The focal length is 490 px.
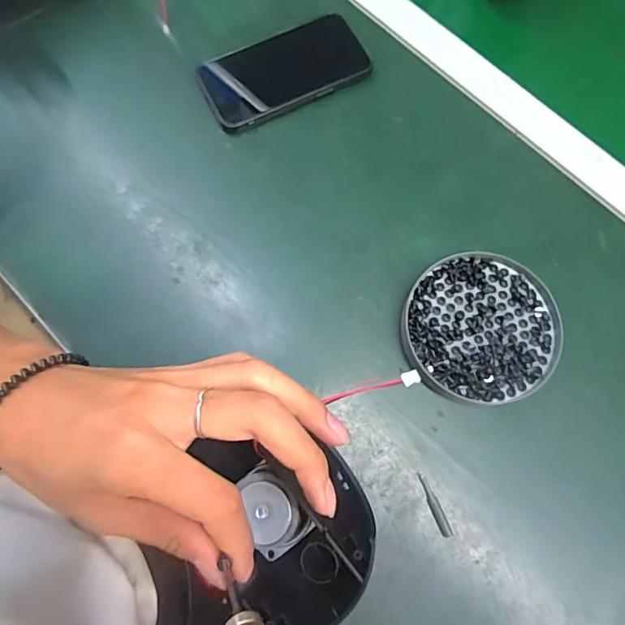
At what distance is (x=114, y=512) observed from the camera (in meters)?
0.21

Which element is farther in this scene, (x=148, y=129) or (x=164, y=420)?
(x=148, y=129)

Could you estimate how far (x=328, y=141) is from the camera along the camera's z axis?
41.6 centimetres

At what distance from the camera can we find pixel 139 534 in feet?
0.70

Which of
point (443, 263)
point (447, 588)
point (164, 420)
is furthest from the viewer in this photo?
point (443, 263)

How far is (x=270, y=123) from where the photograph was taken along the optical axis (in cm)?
42.4

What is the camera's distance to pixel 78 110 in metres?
0.43

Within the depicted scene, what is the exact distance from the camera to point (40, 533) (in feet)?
1.15

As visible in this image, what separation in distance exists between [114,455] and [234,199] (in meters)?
0.26

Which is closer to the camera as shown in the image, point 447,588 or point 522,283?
point 447,588

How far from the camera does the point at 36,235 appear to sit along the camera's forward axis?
0.39m

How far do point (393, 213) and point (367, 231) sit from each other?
0.03m

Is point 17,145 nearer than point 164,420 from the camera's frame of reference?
No

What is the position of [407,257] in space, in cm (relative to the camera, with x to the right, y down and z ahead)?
(7.5, -4.4, 39.0)

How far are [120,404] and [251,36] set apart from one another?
1.235 feet

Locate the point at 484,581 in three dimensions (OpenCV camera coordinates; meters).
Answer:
(0.115, 0.181, 0.328)

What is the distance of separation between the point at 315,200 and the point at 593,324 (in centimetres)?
24.1

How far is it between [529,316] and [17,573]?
39.3 centimetres

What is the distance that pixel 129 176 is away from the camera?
40.9 centimetres

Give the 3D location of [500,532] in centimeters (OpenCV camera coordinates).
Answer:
(13.0, 15.2, 33.7)

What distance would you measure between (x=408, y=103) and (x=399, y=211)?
0.336 feet

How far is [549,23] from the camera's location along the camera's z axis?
0.49 meters

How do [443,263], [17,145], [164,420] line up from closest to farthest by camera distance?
[164,420], [443,263], [17,145]
